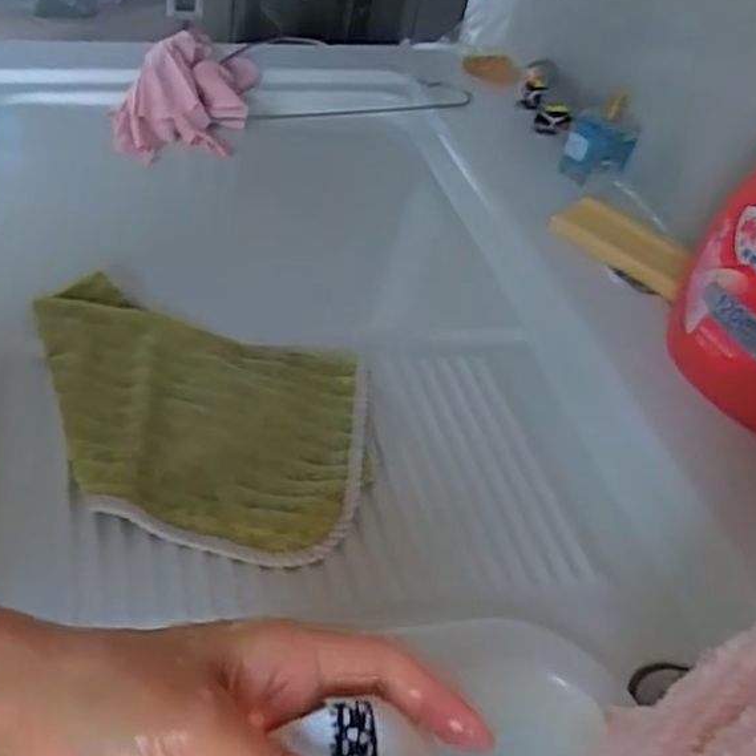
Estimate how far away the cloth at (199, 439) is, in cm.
55.8
